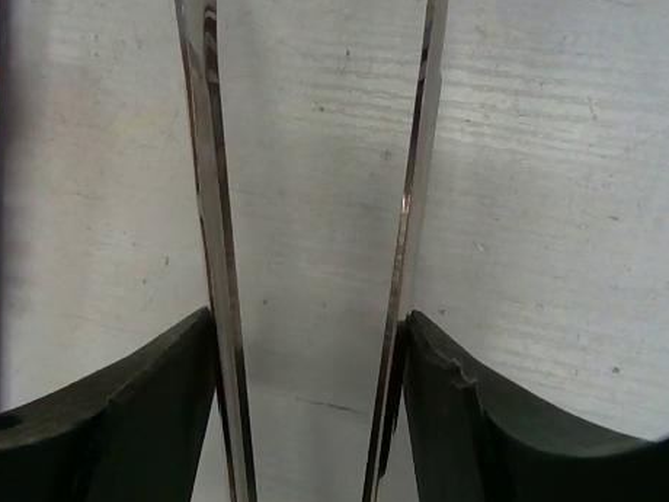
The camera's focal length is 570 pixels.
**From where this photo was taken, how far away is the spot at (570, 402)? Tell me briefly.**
Close to 17.1 cm.

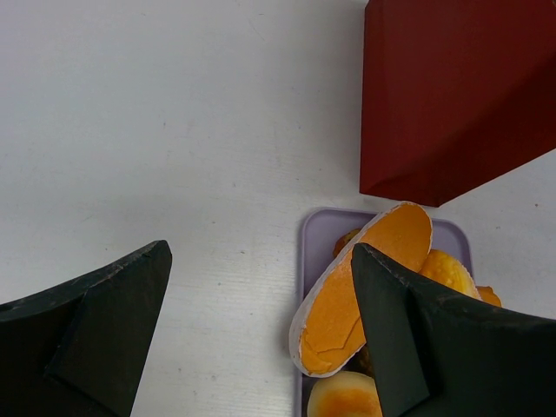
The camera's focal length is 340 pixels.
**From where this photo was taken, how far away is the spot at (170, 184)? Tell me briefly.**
Close to 39.1 cm.

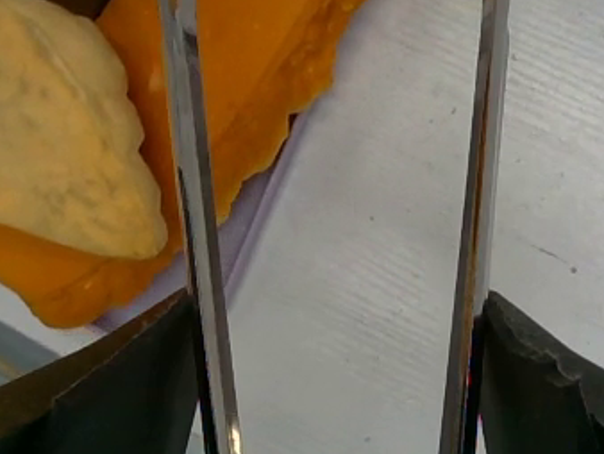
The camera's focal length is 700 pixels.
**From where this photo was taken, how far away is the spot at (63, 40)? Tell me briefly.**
Close to 24.6 cm.

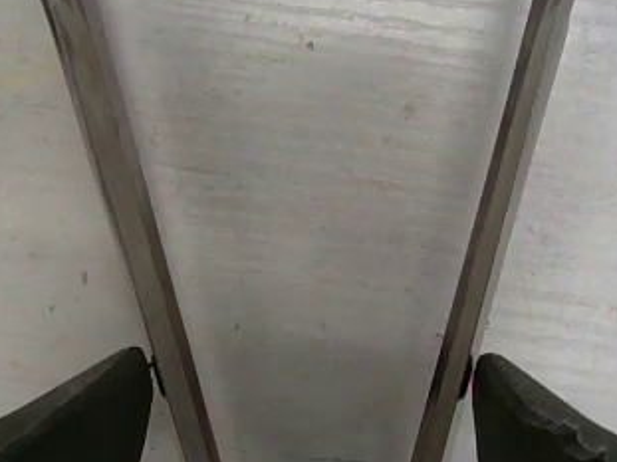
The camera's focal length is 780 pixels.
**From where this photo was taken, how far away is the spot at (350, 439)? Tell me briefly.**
Close to 17.7 cm.

